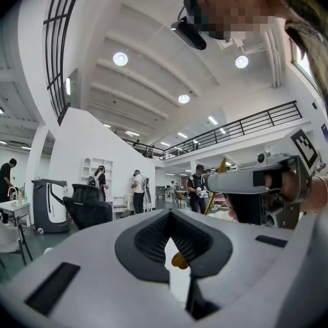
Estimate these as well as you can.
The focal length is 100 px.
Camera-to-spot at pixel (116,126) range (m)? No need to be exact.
approximately 6.8 m

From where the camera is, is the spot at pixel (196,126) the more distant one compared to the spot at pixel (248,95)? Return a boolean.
true

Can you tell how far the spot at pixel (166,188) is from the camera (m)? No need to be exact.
approximately 6.8 m

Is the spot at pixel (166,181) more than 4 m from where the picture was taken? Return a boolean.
true

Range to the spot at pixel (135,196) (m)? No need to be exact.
approximately 3.1 m

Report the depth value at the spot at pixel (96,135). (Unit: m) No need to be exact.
approximately 2.9 m

